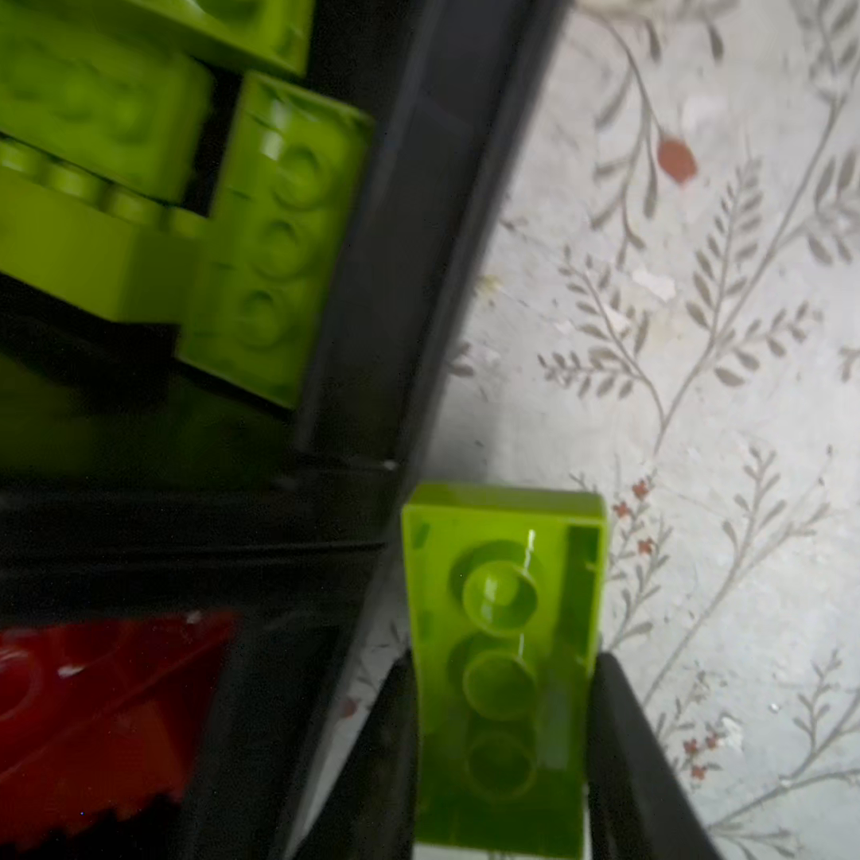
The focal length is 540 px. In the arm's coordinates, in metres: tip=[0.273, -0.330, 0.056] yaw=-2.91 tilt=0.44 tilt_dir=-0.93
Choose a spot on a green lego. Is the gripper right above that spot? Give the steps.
Green lego: at (503, 566)
Spot straight below the gripper: (498, 685)
Error right in the picture ~ 0.002 m
Error up in the picture ~ 0.023 m
Picture right, in the arm's axes = (cos(yaw), sin(yaw)) = (cos(-2.91), sin(-2.91)) = (-0.973, -0.230)
Picture up, in the arm's axes = (-sin(yaw), cos(yaw)) = (0.230, -0.973)
Move = error right * picture right + error up * picture up = 0.002 * (-0.973, -0.230) + 0.023 * (0.230, -0.973) = (0.003, -0.023) m
Goal = tip + move = (0.273, -0.330) + (0.003, -0.023) = (0.276, -0.353) m
Length of the move = sqrt(0.003**2 + (-0.023)**2) = 0.023 m
Lined up (within 0.02 m)? 0.023 >= 0.02, so no
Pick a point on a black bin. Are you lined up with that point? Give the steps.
Black bin: at (430, 194)
Spot straight below the gripper: (498, 685)
Error right in the picture ~ -0.012 m
Error up in the picture ~ 0.081 m
Picture right, in the arm's axes = (cos(yaw), sin(yaw)) = (cos(-2.91), sin(-2.91)) = (-0.973, -0.230)
Picture up, in the arm's axes = (-sin(yaw), cos(yaw)) = (0.230, -0.973)
Move = error right * picture right + error up * picture up = -0.012 * (-0.973, -0.230) + 0.081 * (0.230, -0.973) = (0.030, -0.076) m
Goal = tip + move = (0.273, -0.330) + (0.030, -0.076) = (0.303, -0.406) m
Length of the move = sqrt(0.030**2 + (-0.076)**2) = 0.082 m
Lined up (within 0.02 m)? 0.082 >= 0.02, so no
